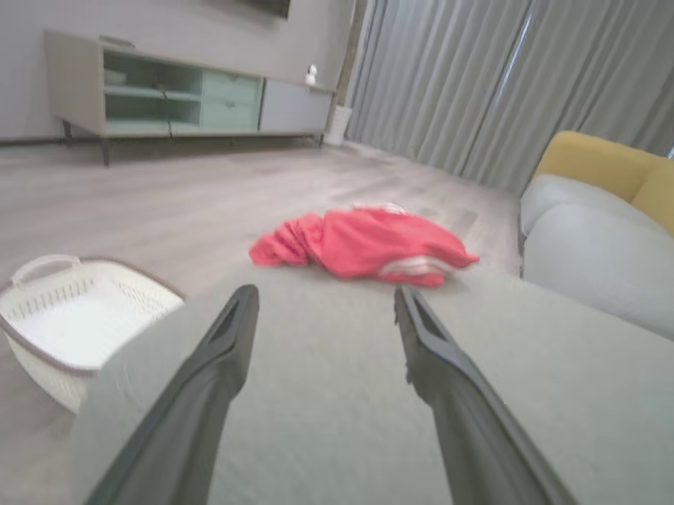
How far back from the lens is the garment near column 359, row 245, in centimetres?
39.3
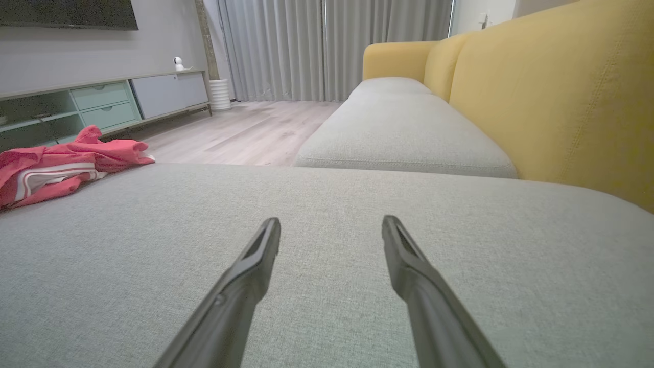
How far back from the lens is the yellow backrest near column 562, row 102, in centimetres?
47.7
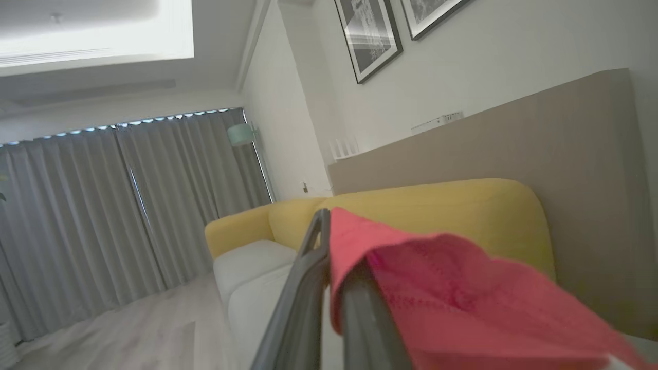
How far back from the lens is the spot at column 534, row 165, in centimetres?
75.0
